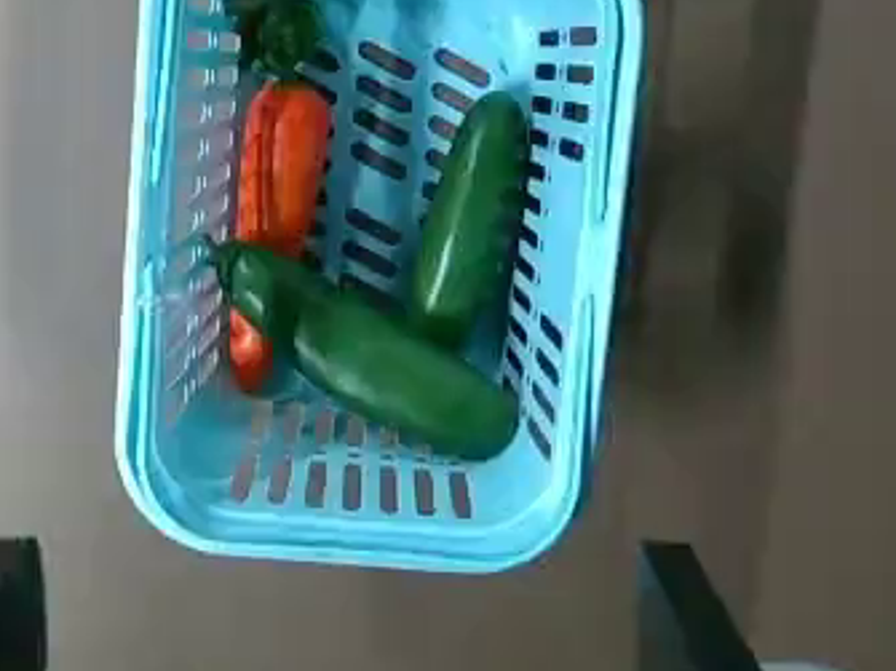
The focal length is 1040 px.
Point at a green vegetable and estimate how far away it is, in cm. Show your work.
Pixel: (397, 380)
Edge pixels: (330, 394), (382, 313)
Size in pixels = sqrt((382 - 330)^2 + (394 - 313)^2) = 96 px
Real size ≈ 4.7 cm
Depth = focal length * real size / size in pixels = 1040 * 4.7 / 96 = 50.9 cm
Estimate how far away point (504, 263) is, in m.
0.550
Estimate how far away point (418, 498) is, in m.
0.482
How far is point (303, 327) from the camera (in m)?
0.508
